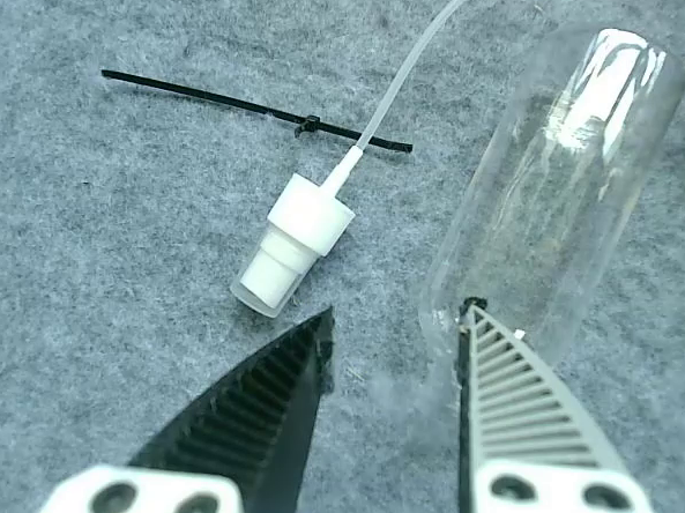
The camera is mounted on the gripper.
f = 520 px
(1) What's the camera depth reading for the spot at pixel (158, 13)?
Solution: 7.5 inches.
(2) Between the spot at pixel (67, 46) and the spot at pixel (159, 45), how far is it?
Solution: 1.4 inches.
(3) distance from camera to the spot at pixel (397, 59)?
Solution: 7.0 inches.
